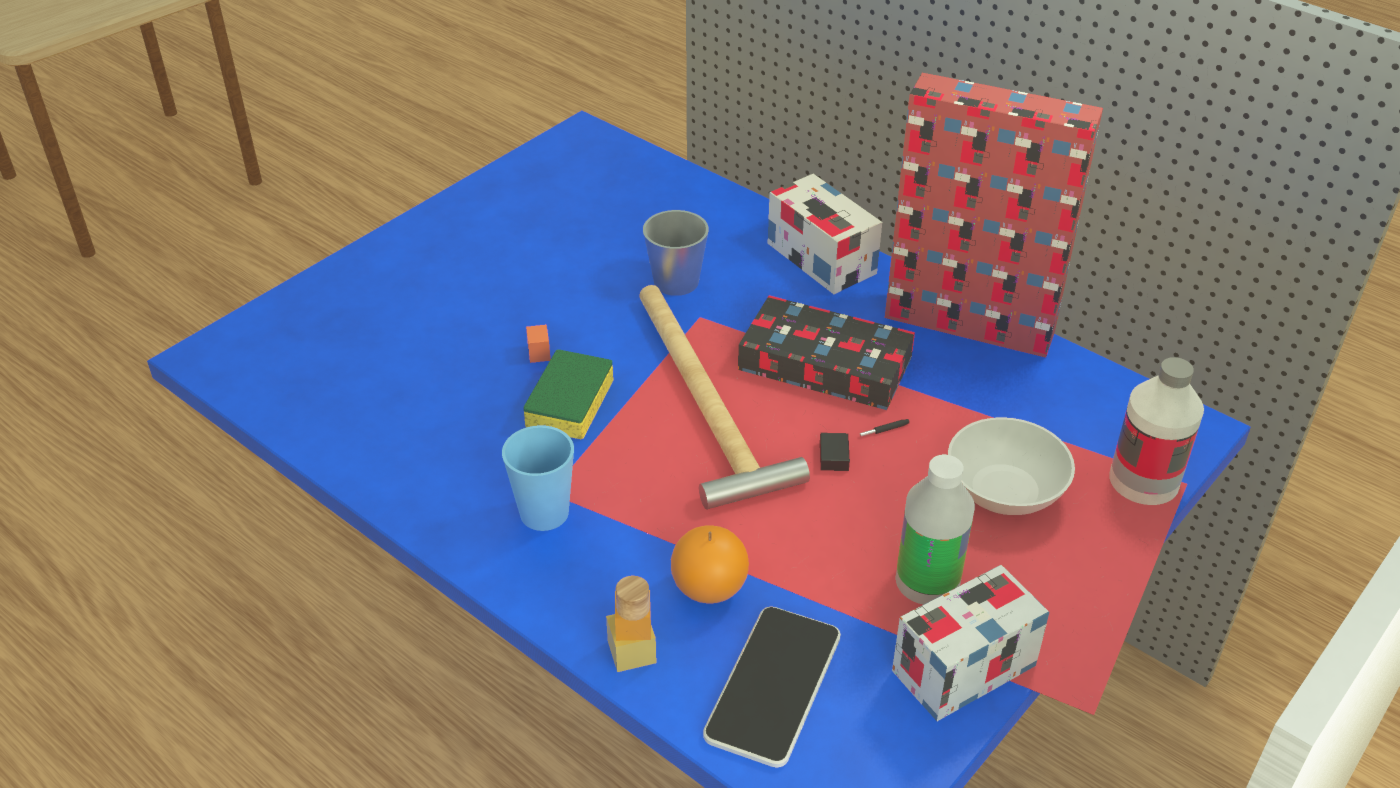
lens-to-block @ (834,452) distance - 1.5 meters
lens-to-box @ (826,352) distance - 1.6 meters
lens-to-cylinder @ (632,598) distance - 1.2 meters
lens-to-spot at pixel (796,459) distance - 1.5 meters
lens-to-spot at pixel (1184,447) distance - 1.4 meters
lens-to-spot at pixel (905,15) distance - 1.9 meters
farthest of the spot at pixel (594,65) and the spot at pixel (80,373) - the spot at pixel (594,65)
